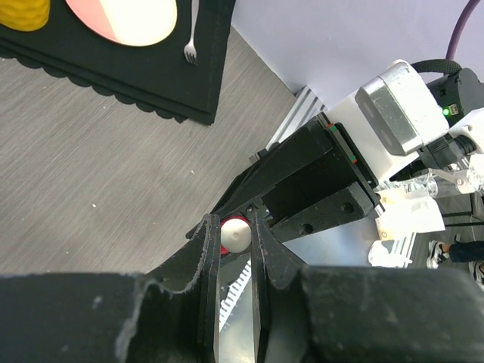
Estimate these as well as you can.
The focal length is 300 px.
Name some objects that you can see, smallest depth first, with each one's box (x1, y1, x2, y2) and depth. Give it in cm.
pink plate: [66, 0, 177, 46], 56.3 cm
black placemat: [0, 0, 235, 124], 56.9 cm
silver fork: [184, 0, 199, 65], 61.4 cm

